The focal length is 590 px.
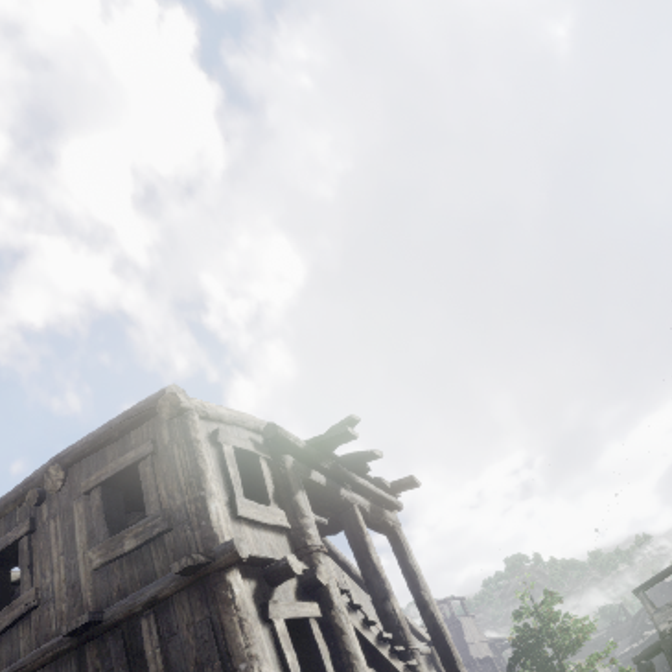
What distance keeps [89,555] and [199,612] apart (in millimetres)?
2138

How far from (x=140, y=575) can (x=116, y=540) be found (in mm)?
632

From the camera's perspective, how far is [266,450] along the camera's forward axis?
10029 mm

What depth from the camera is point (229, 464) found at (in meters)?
8.79

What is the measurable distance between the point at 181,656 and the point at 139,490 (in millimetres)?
4197

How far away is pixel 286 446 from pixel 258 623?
3.72 meters

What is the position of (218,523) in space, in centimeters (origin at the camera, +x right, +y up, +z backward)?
(-149, -246, -756)

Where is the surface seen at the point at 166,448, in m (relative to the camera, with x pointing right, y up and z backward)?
(-2.32, -1.65, -8.52)

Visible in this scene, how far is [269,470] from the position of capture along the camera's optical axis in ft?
32.7

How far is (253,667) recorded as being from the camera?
6.24 meters

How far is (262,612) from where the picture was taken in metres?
7.18

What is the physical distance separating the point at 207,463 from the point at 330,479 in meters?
3.58

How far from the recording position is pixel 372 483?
41.7 ft

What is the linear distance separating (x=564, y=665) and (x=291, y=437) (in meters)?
19.6

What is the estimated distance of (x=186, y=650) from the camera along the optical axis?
6717 mm

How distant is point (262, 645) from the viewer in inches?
265

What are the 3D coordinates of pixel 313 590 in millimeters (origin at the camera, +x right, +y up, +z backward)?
(-329, -3824, -8424)

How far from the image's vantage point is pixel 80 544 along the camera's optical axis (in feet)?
27.8
